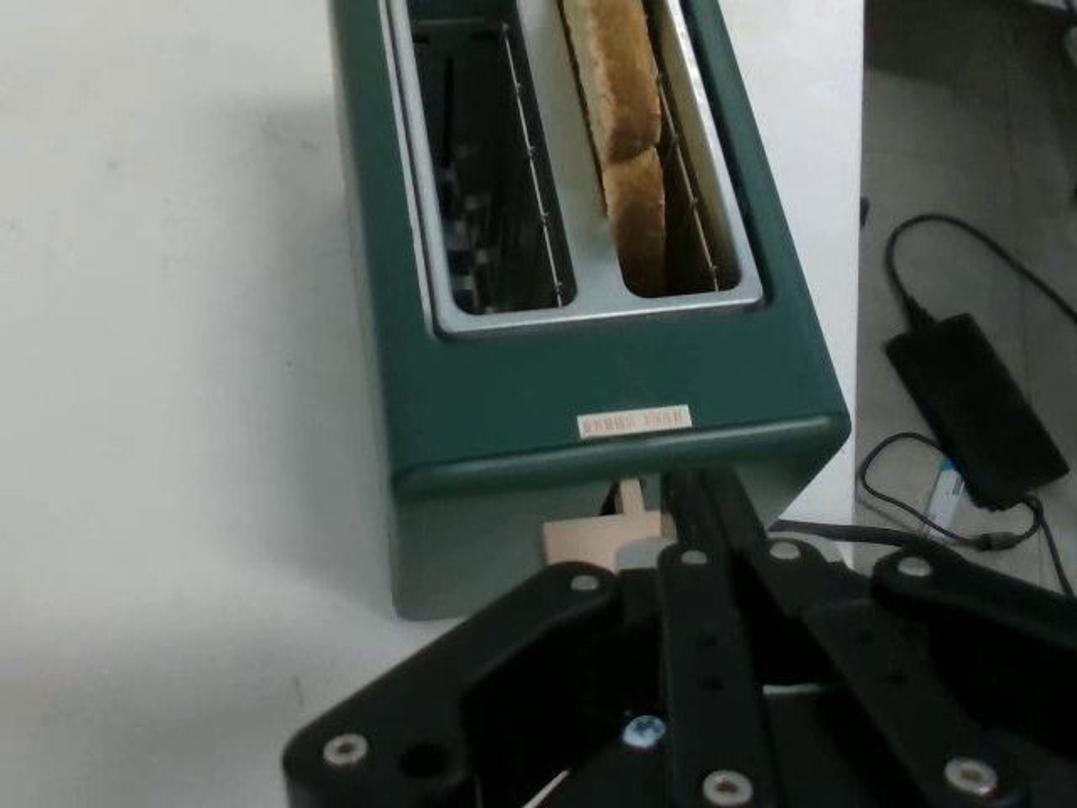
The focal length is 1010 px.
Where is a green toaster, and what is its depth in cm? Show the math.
Position in the image: (541, 386)
Edges: (361, 311), (798, 263)
Span in pixels = √((798 - 361)² + (311 - 263)²) = 440 px
Actual span ≈ 12.2 cm
Depth = focal length × actual span / span in pixels = 1010 × 12.2 / 440 = 28.0 cm
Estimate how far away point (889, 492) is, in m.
1.053
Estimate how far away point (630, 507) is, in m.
0.265
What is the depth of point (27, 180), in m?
0.461
